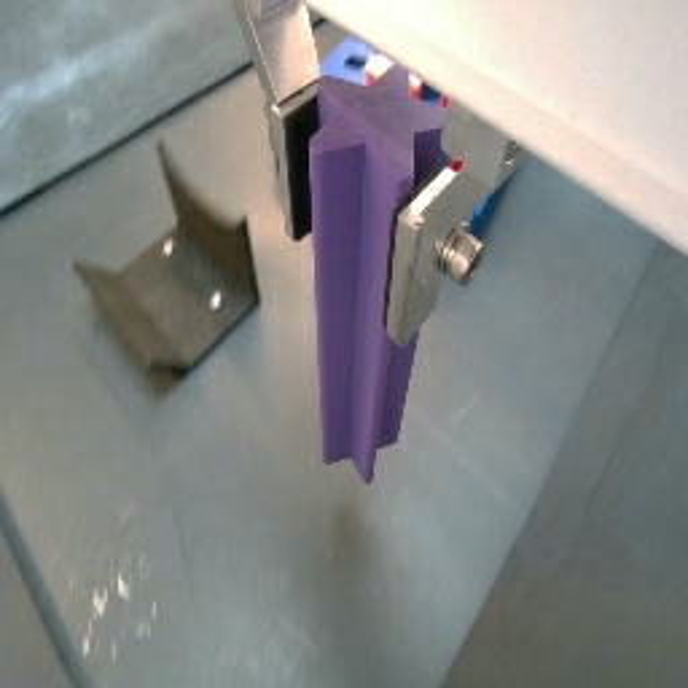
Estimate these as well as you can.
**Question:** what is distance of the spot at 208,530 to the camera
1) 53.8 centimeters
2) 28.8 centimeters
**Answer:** 2

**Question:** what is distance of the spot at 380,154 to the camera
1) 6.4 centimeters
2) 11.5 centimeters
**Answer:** 2

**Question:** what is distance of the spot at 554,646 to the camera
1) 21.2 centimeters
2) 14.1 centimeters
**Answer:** 1

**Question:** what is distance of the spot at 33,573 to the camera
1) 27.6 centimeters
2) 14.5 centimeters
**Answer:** 1

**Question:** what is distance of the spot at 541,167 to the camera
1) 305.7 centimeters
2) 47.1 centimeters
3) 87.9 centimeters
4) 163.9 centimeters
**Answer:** 2

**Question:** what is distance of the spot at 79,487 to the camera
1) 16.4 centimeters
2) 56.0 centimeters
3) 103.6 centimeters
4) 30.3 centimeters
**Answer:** 4

